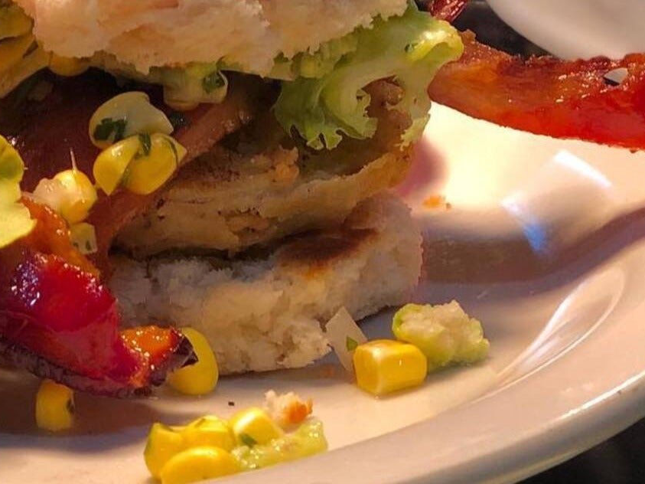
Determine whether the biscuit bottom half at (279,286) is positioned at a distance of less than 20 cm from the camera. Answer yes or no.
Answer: No.
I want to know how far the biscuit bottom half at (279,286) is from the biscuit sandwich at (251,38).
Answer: Around 4.0 cm.
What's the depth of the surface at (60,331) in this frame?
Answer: Around 30.8 cm.
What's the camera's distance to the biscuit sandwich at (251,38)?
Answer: Around 32.0 cm.
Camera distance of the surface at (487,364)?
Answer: Around 33.3 cm.
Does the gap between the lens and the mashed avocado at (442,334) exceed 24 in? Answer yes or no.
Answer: No.
